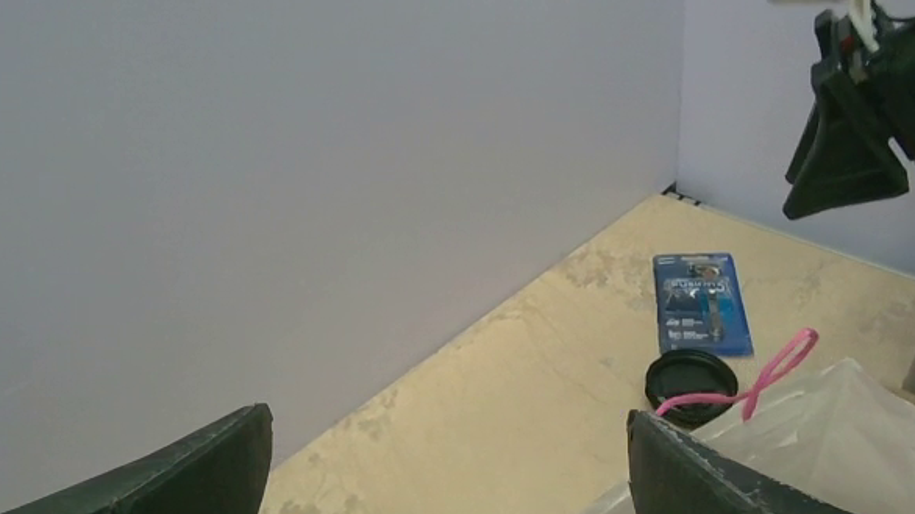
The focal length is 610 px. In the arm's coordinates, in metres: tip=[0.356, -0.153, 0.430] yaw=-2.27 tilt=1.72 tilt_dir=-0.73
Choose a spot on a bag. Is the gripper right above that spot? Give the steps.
Bag: pixel (861, 447)
Spot straight below the gripper: below the picture
Offset right in the picture ≈ 0.193 m
Offset up in the picture ≈ 0.120 m
Picture right, in the arm's axes = (cos(yaw), sin(yaw)) = (cos(-2.27), sin(-2.27)) = (-0.644, -0.765)
Picture up, in the arm's axes = (-sin(yaw), cos(yaw)) = (0.765, -0.644)
Move = offset right × picture right + offset up × picture up = 0.193 × (-0.644, -0.765) + 0.120 × (0.765, -0.644) = (-0.032, -0.225) m
Target = tip + move = (0.356, -0.153) + (-0.032, -0.225) = (0.324, -0.378) m
Length of the move = √((-0.032)² + (-0.225)²) = 0.227 m
Lined up (within 0.02 m)? 0.227 ≥ 0.02, so no
